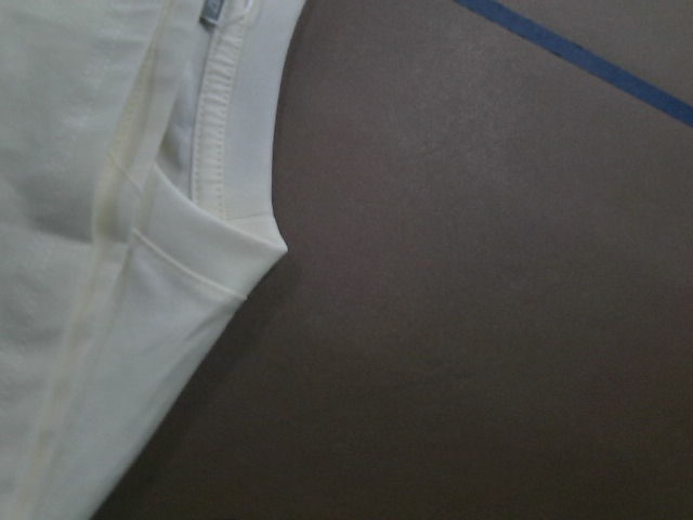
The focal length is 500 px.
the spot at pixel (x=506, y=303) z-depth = 20 cm
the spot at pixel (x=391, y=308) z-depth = 19 cm
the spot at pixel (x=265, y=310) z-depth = 18 cm
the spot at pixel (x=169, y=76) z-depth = 18 cm
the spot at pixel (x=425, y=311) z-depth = 19 cm
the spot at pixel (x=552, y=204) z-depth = 21 cm
